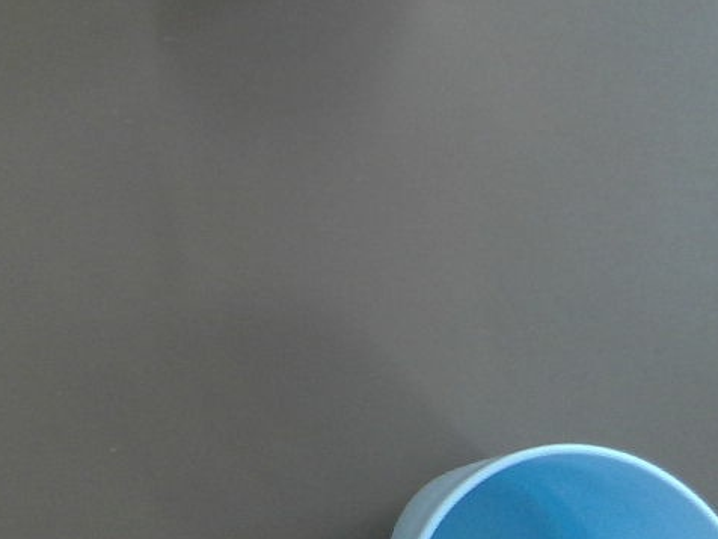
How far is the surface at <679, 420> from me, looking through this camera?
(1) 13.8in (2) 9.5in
2
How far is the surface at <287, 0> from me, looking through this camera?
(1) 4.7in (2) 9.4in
2
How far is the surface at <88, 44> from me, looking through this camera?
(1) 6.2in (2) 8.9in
2
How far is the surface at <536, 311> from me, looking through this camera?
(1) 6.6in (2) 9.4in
2
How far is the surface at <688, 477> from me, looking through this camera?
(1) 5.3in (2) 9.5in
2
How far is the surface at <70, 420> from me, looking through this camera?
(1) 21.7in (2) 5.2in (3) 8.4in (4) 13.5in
3
